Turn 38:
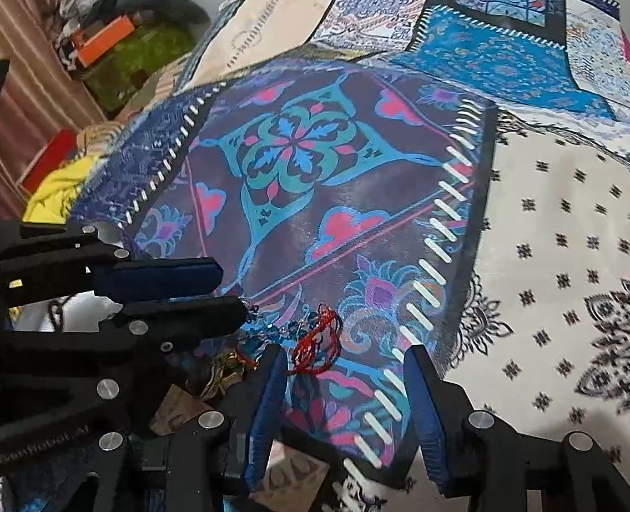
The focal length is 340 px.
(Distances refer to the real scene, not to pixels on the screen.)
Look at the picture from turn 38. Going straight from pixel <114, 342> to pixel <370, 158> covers 0.142 m.
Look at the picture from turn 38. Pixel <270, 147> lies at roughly 0.195 m from the camera.
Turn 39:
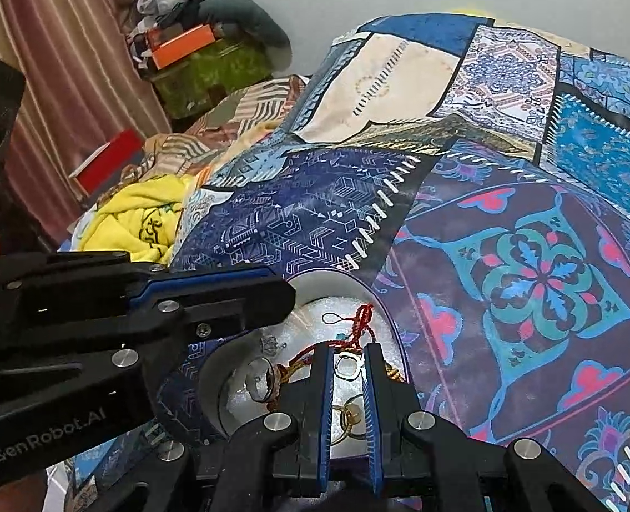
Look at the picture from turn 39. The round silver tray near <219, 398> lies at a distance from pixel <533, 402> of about 0.154 m.
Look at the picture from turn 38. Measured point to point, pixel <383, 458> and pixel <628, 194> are 0.173 m apart.
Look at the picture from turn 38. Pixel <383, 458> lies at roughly 0.110 m from the camera.
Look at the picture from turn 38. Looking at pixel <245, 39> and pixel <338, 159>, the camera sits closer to pixel <338, 159>.
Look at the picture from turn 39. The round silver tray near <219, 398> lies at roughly 0.150 m from the camera.
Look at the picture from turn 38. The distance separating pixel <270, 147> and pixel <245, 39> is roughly 0.430 m.
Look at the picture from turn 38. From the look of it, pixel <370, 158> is 0.169 m from the camera.
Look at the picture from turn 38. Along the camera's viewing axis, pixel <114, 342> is 0.093 m out.
